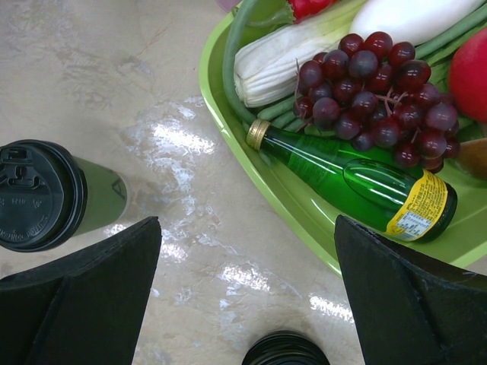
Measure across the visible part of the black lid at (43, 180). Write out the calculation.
Physical size: about 8.4 cm
Endpoints: (43, 141), (43, 249)
Size in the image = 249 - 141 = 108 px
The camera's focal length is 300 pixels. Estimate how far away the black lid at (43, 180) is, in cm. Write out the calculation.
Distance = focal length * physical size / size in the image = 300 * 8.4 / 108 = 23.3 cm
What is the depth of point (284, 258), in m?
0.318
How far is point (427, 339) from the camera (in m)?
0.072
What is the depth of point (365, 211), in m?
0.260
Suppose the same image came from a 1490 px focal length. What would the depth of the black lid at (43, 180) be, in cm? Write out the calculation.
Distance = focal length * physical size / size in the image = 1490 * 8.4 / 108 = 115.9 cm
